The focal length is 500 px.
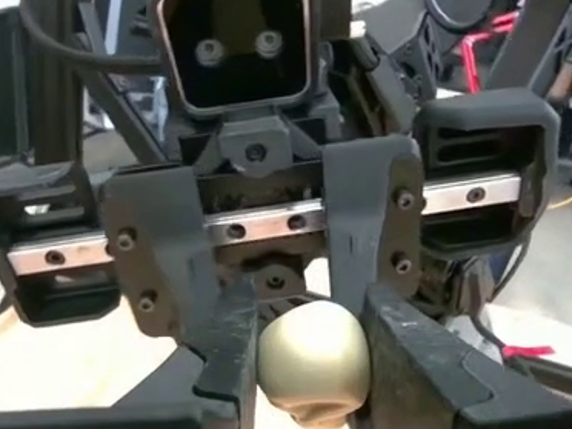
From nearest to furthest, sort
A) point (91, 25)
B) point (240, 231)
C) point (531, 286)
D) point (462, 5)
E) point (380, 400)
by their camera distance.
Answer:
point (380, 400) → point (240, 231) → point (462, 5) → point (91, 25) → point (531, 286)

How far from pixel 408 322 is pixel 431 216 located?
0.102 metres

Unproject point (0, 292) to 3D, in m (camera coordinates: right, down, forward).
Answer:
(-0.258, 0.071, 0.443)

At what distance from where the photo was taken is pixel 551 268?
8.683 ft

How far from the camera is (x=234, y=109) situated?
0.160 metres

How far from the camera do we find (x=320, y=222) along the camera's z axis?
163 millimetres

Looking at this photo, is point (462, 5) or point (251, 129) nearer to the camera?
point (251, 129)

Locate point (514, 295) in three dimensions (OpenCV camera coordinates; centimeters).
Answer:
(105.6, 37.8, 231.6)

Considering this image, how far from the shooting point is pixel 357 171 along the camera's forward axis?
5.52 inches

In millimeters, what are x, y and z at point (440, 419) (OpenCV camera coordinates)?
(21, 28, 67)

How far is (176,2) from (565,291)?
107.11 inches

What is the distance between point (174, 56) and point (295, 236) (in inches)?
2.63

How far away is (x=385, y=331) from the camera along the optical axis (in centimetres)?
8.7

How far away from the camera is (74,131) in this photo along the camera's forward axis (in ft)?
1.480

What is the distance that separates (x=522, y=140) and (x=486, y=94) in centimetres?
1.9

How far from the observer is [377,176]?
0.140m

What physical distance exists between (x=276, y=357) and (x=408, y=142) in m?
0.078

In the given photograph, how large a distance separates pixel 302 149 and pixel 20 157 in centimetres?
330.8

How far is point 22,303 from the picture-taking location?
0.559ft

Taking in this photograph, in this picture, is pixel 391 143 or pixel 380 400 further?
pixel 391 143

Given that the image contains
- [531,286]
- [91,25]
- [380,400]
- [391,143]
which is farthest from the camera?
[531,286]

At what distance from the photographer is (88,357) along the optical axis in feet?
1.340

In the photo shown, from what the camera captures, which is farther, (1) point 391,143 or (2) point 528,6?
(2) point 528,6
